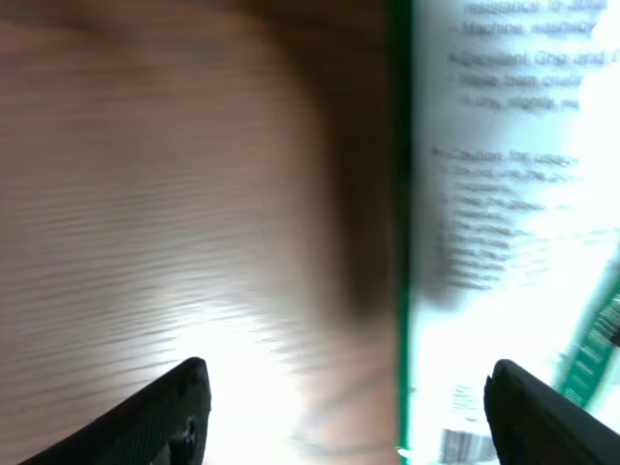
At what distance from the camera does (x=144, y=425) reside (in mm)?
71

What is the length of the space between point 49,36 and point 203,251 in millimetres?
105

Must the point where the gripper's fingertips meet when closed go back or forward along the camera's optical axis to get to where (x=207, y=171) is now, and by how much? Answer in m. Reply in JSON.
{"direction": "forward", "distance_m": 0.106}

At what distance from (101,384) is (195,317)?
0.05 m

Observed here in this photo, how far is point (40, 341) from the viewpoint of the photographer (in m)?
0.20

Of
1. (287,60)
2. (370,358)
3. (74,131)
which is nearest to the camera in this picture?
(74,131)

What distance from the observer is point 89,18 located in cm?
17.0

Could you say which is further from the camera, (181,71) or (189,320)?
(189,320)

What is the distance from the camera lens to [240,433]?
9.65 inches

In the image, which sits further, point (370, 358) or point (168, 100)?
point (370, 358)

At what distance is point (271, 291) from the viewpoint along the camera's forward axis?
229 mm

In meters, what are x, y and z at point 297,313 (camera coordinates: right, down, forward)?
(-0.006, 0.045, 0.238)

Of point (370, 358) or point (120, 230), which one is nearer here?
point (120, 230)

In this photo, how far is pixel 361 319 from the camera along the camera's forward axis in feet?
0.83

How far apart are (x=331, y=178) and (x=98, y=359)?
0.14m

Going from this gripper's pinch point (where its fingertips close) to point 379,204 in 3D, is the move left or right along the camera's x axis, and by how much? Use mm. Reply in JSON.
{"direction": "right", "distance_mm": 33}

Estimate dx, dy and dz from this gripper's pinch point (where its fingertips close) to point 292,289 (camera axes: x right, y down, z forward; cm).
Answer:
(-1.6, -0.2, 13.8)

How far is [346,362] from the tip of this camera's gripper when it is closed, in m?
0.17

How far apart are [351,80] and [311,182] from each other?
0.06 meters

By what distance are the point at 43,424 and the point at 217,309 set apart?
3.68 inches

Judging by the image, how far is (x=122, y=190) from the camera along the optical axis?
0.625 ft

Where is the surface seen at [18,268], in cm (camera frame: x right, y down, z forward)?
(-12.1, 1.5, 18.5)

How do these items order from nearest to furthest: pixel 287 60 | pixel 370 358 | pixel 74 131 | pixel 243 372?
pixel 74 131 → pixel 287 60 → pixel 243 372 → pixel 370 358

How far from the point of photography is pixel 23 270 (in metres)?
0.19

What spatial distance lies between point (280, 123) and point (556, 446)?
6.94 inches

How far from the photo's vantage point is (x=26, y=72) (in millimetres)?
168

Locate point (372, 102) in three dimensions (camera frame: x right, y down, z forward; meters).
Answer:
(0.033, -0.069, 0.220)
